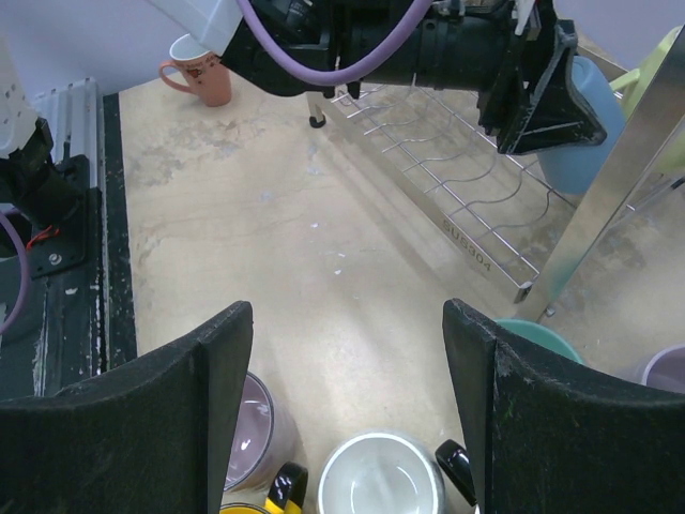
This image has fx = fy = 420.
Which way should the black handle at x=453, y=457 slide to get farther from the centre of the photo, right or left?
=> Right
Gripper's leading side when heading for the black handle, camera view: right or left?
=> Right
